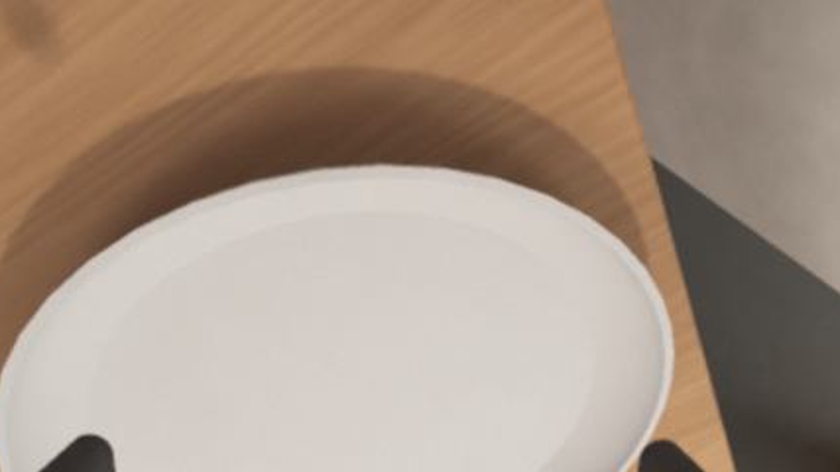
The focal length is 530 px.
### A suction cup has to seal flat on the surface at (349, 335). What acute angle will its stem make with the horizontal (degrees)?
90

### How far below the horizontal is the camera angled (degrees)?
56

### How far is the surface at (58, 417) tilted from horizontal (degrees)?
33

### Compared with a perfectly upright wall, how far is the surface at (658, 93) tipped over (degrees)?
0

